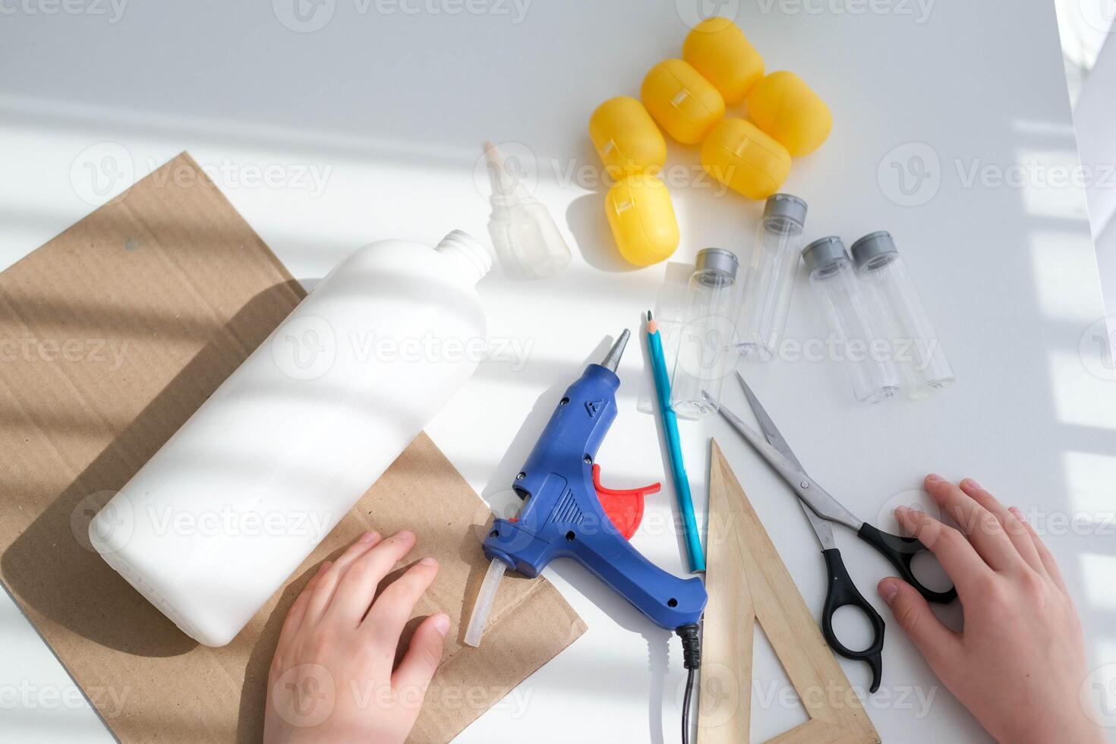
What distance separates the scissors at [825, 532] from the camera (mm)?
663

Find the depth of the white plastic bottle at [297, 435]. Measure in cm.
59.3

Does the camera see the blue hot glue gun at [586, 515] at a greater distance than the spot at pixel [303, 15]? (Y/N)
N

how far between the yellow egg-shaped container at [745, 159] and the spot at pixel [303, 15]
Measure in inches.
11.8

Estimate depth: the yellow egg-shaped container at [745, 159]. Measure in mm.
704

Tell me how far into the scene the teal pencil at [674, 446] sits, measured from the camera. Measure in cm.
67.2

